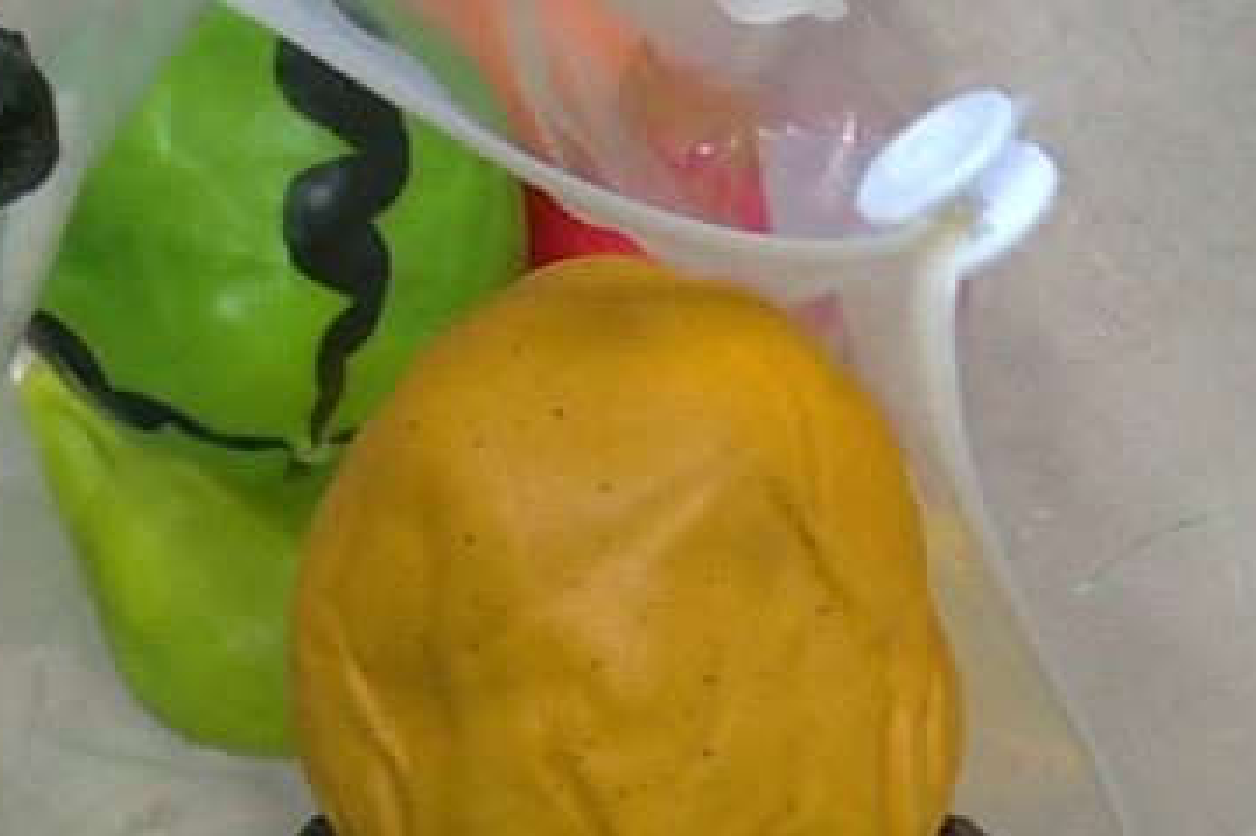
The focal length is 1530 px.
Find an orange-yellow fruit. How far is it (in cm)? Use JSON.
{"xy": [634, 704], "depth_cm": 12.2}
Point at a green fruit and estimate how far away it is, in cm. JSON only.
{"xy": [250, 250], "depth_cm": 20.5}
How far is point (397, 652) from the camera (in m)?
0.126
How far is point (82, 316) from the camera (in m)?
0.212
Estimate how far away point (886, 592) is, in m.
0.132
